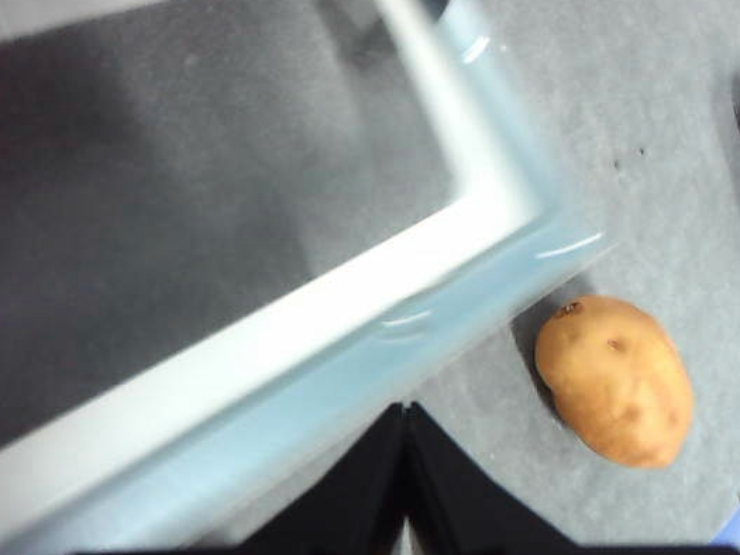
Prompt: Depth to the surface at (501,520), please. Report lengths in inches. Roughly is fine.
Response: 3 inches.

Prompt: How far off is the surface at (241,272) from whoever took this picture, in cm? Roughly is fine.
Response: 25 centimetres.

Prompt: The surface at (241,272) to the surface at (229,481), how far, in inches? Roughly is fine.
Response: 3 inches.

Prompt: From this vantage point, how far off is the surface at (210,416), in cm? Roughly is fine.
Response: 24 centimetres.

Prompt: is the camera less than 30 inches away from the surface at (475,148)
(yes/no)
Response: Yes.

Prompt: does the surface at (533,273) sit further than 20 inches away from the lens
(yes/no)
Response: No.

